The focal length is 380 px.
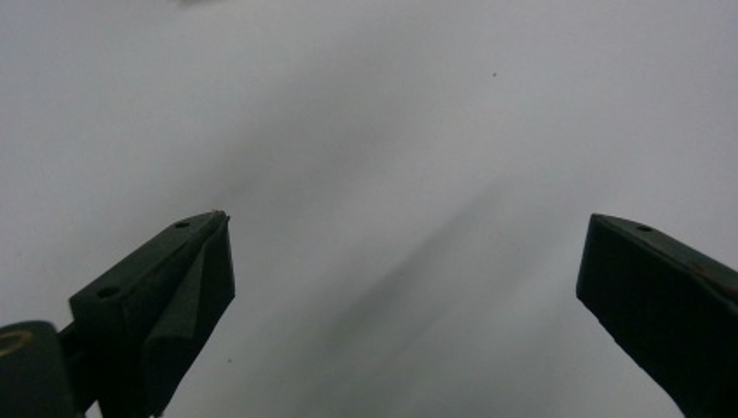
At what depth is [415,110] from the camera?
145 millimetres

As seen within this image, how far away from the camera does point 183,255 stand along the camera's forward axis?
7.3cm

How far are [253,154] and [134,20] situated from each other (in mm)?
73

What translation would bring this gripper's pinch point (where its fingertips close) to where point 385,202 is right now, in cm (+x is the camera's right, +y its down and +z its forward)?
(-0.4, -1.0, 2.8)

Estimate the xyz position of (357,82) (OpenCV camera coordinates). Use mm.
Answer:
(-5, -49, 146)

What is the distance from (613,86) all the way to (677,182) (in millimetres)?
44

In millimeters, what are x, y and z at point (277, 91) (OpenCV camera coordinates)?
(-36, -46, 146)

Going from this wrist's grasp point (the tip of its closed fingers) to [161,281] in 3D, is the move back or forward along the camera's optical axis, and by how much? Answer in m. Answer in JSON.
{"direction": "back", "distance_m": 0.048}

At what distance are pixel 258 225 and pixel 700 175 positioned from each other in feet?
0.56

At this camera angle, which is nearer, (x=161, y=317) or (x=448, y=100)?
(x=161, y=317)

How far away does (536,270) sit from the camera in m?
0.14

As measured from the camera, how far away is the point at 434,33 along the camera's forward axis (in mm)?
148

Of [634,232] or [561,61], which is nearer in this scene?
[634,232]

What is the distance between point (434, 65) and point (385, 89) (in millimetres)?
22

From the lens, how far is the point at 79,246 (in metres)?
0.14

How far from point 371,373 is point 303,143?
0.289 ft

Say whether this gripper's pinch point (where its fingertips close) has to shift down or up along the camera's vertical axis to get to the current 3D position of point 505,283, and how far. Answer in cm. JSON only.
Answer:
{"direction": "down", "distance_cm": 2.0}

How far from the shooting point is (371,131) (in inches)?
5.68

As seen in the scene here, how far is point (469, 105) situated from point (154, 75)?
0.403 ft

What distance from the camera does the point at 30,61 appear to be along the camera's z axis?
0.15m

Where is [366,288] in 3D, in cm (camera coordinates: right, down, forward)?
(-0.1, 2.9, 13.8)

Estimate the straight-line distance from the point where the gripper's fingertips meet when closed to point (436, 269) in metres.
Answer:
0.03

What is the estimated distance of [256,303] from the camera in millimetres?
137

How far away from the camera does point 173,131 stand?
0.472ft
